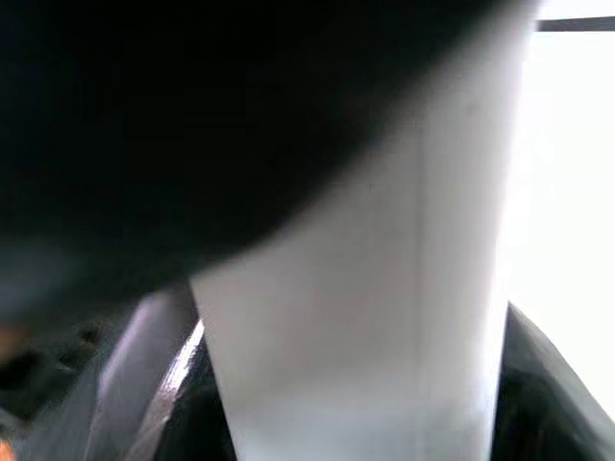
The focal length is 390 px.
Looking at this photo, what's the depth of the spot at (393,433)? Its depth is about 5.2 cm.
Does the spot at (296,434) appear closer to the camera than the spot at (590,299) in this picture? yes
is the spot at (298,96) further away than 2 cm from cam yes
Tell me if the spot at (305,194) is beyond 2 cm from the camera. yes
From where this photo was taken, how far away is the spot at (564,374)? 5.5 cm or so.
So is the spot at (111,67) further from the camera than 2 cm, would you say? yes
